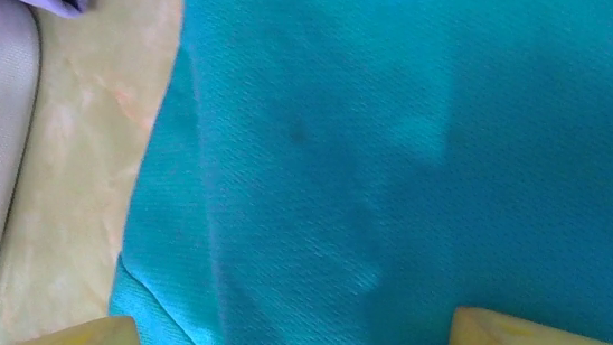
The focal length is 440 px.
fingertip-to-teal t-shirt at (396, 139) distance (cm) ... 4.9
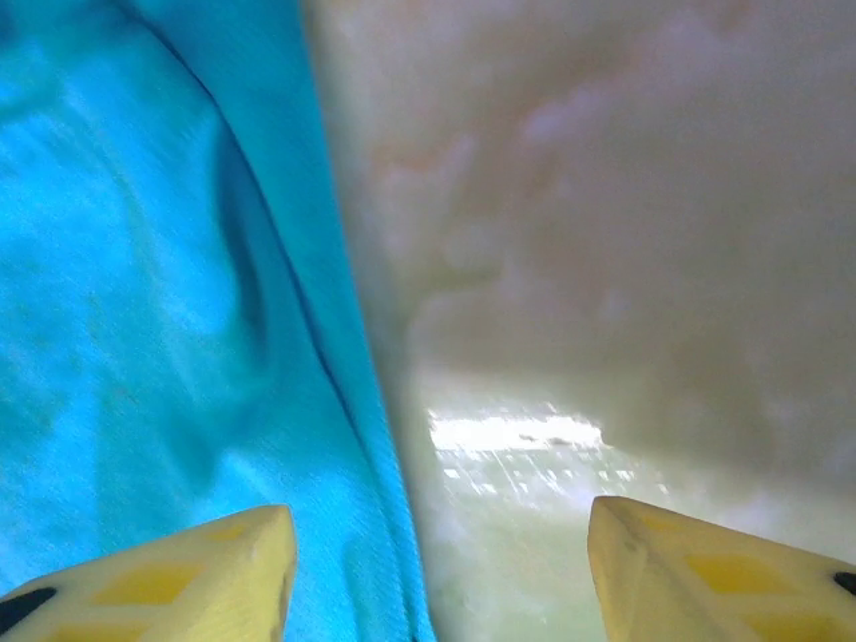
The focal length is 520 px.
fingertip-to-smooth teal cloth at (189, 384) distance (cm) ... 8.6
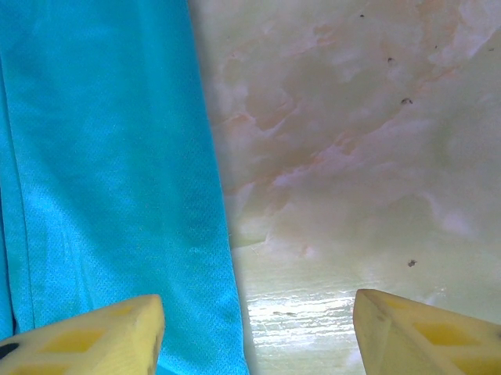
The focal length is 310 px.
fingertip-to-smooth teal cloth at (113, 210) distance (cm) ... 10.1
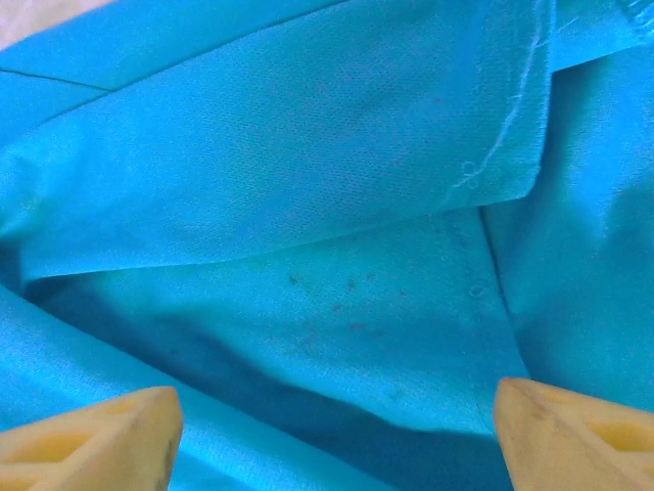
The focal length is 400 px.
fingertip-to-teal shirt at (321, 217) distance (cm) ... 7.6
